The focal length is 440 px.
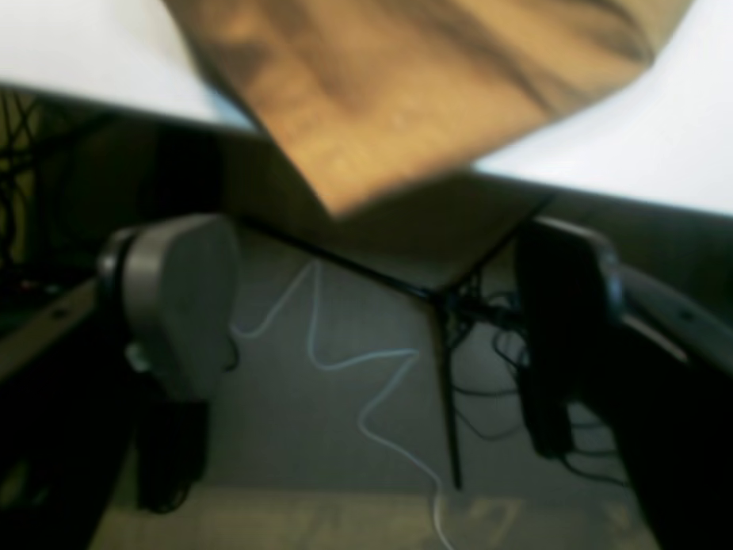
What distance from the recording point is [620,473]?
100.2 centimetres

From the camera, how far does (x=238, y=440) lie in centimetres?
83.4

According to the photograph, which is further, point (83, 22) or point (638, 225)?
point (638, 225)

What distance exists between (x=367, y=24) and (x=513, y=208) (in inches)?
33.35

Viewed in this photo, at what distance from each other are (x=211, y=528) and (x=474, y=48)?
95.5 centimetres

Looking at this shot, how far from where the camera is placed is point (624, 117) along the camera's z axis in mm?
161

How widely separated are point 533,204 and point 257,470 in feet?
2.574

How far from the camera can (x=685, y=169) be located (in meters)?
0.166

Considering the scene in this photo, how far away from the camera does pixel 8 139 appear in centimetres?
75.4

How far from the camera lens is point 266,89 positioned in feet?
0.433

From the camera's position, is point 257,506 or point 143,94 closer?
point 143,94

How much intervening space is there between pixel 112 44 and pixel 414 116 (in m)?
0.095

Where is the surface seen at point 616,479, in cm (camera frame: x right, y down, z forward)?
(58.3, 47.7, 100.1)

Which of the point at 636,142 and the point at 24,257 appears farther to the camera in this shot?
the point at 24,257

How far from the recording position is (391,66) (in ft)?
0.446

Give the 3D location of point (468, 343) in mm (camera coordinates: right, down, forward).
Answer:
(217, 146, 918)

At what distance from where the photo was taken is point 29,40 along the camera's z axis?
129 mm

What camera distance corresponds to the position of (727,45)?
16.7 cm

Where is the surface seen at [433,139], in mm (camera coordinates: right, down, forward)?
(22, -43, 139)

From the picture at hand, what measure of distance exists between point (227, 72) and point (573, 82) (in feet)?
0.366

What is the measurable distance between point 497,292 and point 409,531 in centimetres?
53.9
